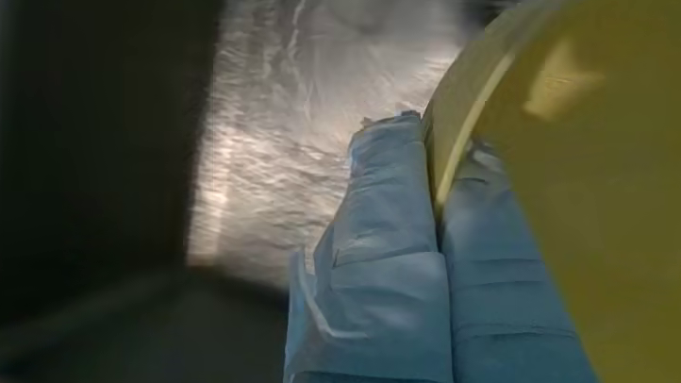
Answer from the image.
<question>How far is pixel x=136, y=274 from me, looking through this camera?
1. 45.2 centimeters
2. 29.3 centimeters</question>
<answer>1</answer>
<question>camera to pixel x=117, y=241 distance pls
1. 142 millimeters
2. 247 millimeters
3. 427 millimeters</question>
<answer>3</answer>
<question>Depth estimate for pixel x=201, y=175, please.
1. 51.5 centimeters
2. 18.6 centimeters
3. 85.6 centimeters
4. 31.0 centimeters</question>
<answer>1</answer>
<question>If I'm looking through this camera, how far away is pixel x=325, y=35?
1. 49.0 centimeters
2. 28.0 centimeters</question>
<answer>1</answer>
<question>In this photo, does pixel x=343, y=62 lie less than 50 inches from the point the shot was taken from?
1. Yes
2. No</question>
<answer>1</answer>
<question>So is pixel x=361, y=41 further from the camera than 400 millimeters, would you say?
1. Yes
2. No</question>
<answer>1</answer>
